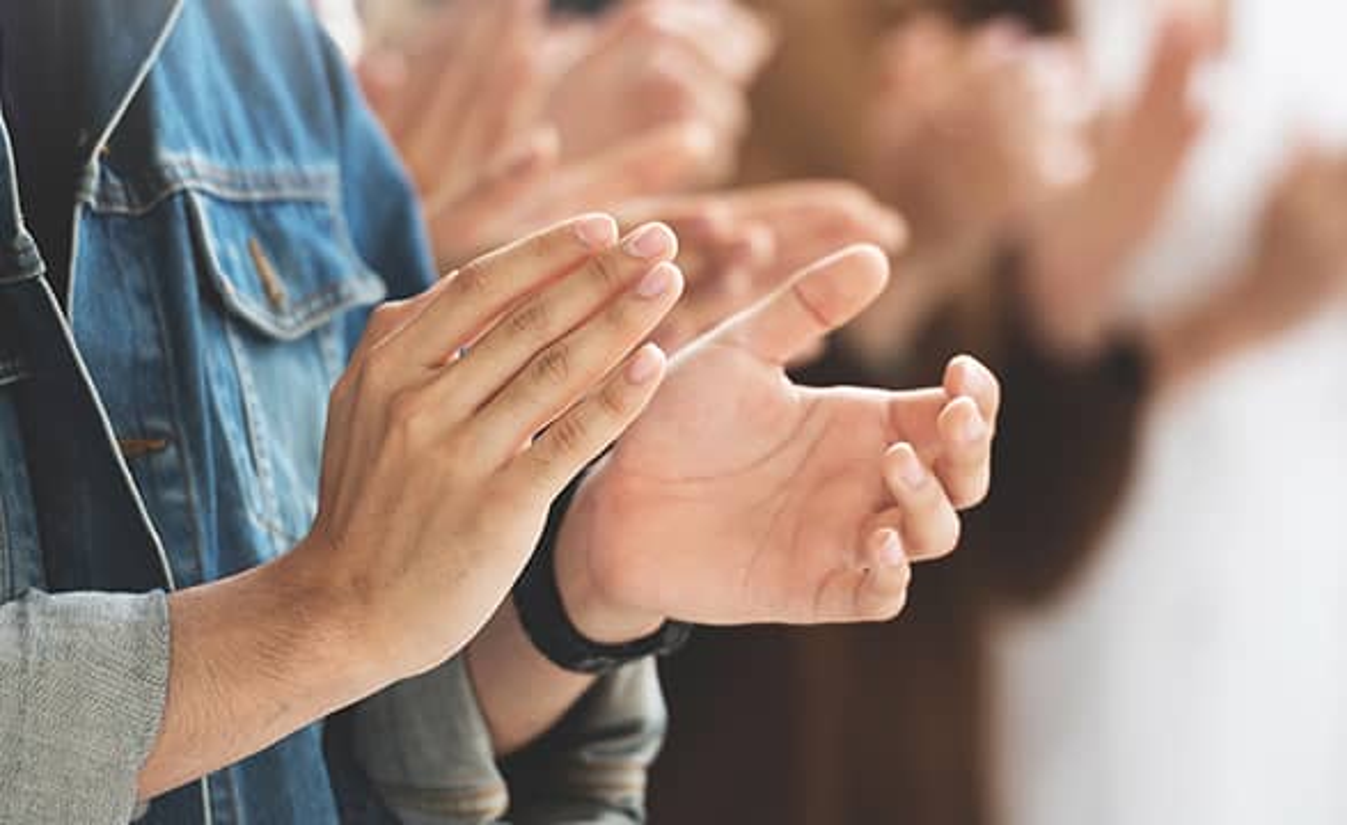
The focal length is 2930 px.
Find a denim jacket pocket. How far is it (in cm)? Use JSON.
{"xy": [282, 338], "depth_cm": 118.1}
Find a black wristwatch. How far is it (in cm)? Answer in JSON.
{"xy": [560, 624], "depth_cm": 119.8}
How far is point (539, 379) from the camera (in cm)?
100.2
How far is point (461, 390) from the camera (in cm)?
100.1
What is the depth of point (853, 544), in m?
1.12
